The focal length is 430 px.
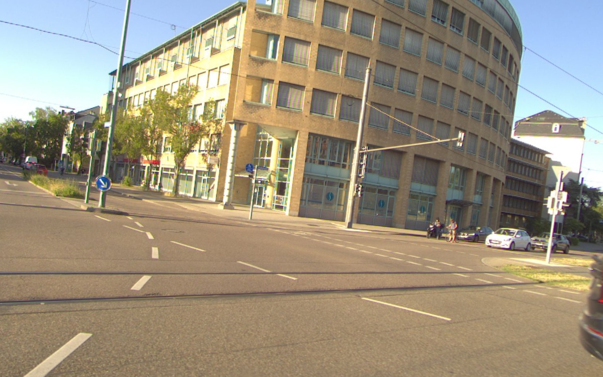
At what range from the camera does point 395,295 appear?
27.1ft

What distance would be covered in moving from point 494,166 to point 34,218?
4942 cm

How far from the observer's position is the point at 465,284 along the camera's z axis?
1104cm

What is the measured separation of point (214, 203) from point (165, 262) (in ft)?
111

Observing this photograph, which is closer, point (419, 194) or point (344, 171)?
point (344, 171)

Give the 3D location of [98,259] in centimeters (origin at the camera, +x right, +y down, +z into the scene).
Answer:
(-372, 124, 767)

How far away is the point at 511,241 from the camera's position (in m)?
30.0

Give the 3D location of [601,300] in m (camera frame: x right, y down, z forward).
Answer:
(2.84, 1.02, 4.19)

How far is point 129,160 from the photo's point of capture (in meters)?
57.0

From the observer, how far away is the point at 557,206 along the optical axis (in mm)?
21549

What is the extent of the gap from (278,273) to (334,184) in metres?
29.6

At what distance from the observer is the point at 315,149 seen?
4233cm

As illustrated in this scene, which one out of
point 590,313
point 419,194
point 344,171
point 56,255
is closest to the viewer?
point 590,313

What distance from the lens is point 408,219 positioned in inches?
1637

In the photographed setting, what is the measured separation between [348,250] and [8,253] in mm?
10749

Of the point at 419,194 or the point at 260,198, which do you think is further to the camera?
the point at 260,198

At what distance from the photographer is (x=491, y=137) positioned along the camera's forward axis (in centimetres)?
4956

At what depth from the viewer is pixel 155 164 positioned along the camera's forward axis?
192 ft

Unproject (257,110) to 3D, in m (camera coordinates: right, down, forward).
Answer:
(-3.49, -5.99, 34.45)

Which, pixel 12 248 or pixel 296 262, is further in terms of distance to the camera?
pixel 296 262

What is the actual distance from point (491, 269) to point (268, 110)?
2285 cm

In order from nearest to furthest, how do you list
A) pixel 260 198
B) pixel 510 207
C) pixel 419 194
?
pixel 419 194, pixel 260 198, pixel 510 207

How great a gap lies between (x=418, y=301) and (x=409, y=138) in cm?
3356
